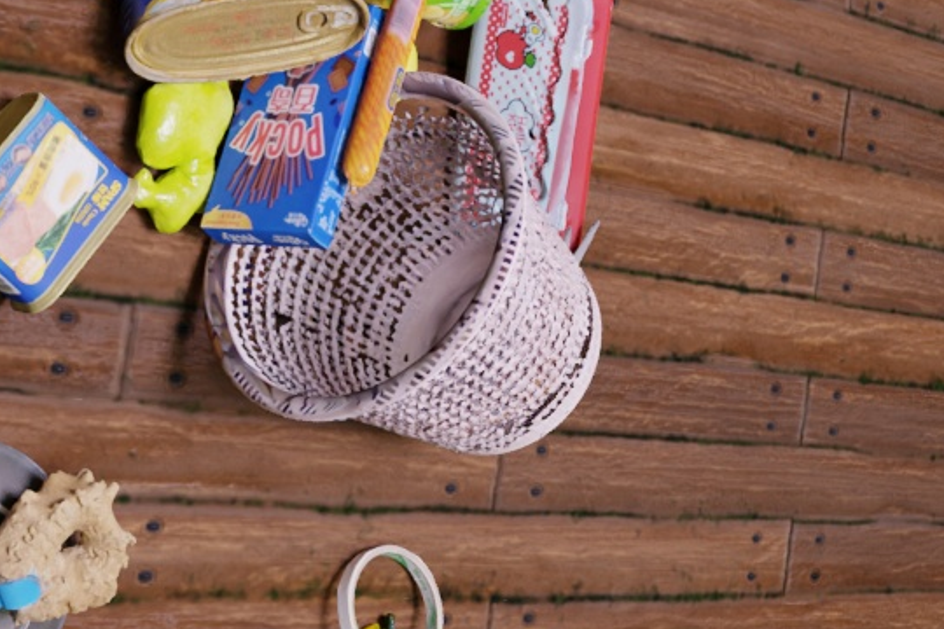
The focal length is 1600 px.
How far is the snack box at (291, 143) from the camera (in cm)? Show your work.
Endpoints: (371, 6), (322, 247)
Real span ≈ 15.3 cm
Span in pixels = √((371 - 322)² + (247 - 6)²) = 246 px
Depth = focal length × real span / span in pixels = 1600 × 15.3 / 246 = 99.5 cm
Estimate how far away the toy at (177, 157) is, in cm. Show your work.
Endpoints: (189, 82), (173, 233)
Real span ≈ 9.4 cm
Span in pixels = √((189 - 173)² + (233 - 82)²) = 152 px
Depth = focal length × real span / span in pixels = 1600 × 9.4 / 152 = 98.9 cm
